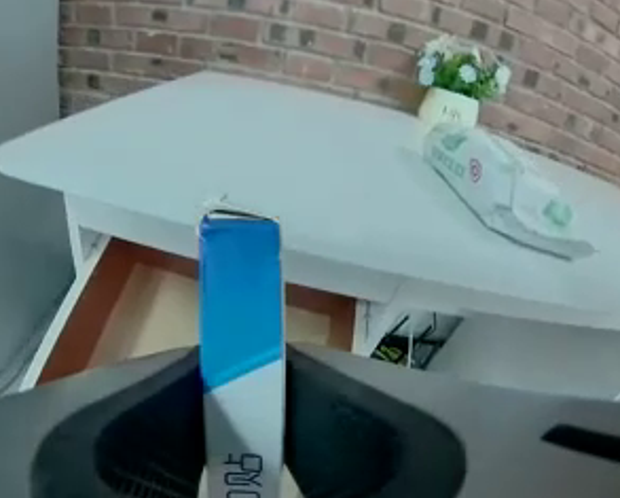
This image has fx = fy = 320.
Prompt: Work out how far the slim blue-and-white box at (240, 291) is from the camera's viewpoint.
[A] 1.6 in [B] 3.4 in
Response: B

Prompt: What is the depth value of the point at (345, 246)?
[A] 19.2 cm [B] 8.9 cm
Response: A

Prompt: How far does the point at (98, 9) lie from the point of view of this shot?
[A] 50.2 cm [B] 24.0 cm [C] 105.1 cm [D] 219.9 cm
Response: A

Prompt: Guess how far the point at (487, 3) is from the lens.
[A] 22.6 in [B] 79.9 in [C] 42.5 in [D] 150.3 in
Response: A

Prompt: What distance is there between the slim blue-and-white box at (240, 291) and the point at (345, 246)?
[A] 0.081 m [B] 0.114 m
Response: B

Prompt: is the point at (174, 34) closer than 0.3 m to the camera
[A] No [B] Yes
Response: A

